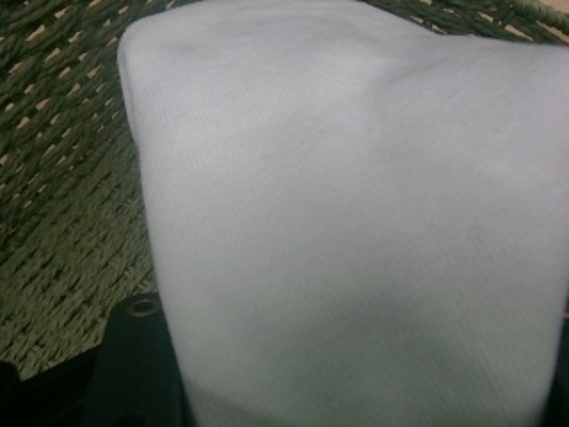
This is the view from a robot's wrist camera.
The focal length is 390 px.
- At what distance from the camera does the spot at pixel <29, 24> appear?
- 137 mm
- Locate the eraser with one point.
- Not in frame
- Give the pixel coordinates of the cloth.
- <361, 221>
